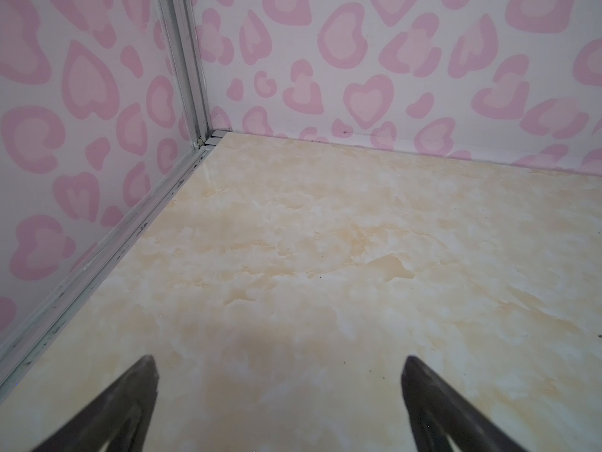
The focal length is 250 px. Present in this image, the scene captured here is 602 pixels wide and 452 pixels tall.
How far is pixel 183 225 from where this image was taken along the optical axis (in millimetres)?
279

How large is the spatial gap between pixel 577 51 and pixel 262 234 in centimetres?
43.5

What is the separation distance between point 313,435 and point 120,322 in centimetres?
17.0

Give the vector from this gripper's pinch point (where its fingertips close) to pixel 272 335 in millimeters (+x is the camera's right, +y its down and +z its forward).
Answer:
(-14, 31, 109)

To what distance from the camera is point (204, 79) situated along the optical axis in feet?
1.40

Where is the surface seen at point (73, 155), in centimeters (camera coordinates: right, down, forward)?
(-25.4, -7.3, 25.8)

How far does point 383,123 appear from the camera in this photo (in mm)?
429

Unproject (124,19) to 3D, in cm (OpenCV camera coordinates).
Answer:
(-21.9, -24.0, 29.2)

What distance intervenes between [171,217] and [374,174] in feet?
0.90

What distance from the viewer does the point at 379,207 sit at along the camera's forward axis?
12.57 inches

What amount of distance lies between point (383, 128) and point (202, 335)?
395mm

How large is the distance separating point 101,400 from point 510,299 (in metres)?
0.30

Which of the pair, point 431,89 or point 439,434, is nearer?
point 439,434

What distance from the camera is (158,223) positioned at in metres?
0.28

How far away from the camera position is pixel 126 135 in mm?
322

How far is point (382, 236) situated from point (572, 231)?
21.0 cm

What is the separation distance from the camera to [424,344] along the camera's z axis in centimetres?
20.8

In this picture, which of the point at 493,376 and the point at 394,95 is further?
the point at 394,95

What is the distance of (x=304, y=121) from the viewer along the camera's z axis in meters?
0.45

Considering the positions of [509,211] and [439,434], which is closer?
[439,434]

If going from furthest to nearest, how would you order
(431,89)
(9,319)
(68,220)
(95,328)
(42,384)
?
(431,89), (68,220), (9,319), (95,328), (42,384)

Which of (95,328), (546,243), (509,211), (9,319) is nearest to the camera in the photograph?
(95,328)

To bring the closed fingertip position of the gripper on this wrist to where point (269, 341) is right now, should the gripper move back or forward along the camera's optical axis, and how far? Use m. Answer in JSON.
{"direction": "forward", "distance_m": 0.105}

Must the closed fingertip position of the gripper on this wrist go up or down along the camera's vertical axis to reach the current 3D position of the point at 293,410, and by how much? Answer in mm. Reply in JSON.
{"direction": "down", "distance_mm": 65}

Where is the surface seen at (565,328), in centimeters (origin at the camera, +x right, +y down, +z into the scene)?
(21.3, 7.7, 22.7)

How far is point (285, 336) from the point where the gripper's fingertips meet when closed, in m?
0.11

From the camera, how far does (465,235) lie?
0.967ft
